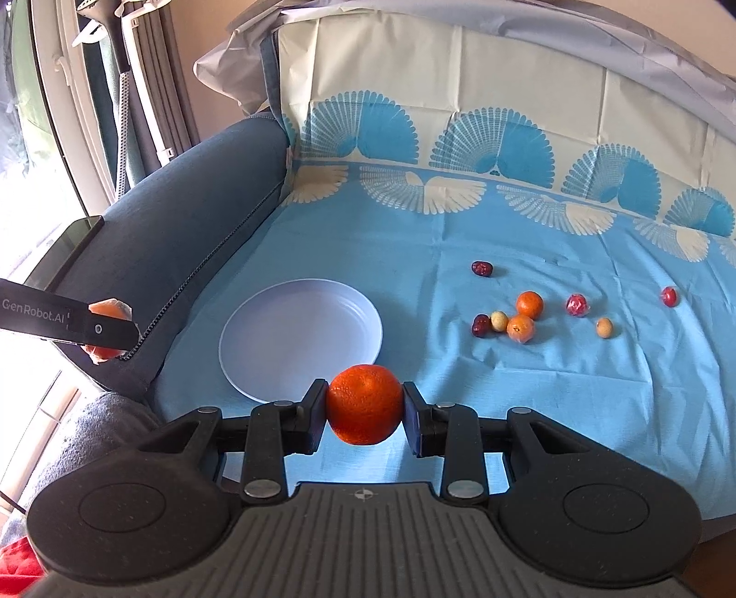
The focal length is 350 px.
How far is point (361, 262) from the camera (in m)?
0.526
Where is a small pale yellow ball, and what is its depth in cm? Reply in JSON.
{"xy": [499, 320], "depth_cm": 40.4}
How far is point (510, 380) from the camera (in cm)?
35.7
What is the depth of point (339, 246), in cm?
55.6
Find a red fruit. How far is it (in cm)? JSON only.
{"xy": [481, 268], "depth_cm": 48.2}
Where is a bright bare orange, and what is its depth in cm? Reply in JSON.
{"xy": [364, 395], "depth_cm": 12.3}
